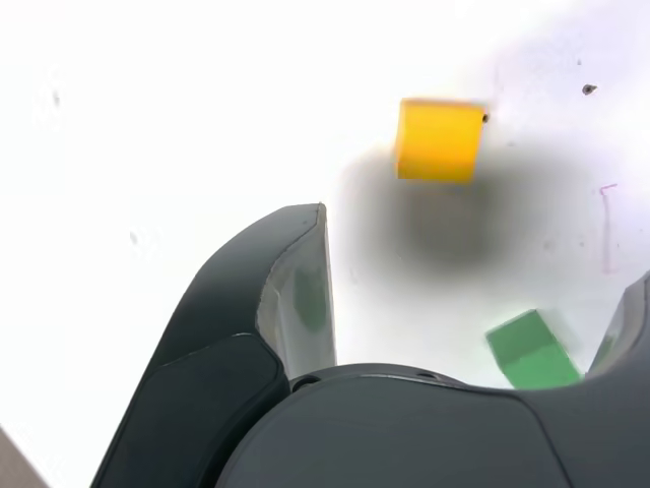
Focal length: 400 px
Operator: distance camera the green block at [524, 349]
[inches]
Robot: 10 inches
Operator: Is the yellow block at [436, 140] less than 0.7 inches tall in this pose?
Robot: no
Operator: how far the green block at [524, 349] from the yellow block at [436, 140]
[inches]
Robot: 6 inches
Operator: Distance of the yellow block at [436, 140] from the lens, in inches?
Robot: 8 inches
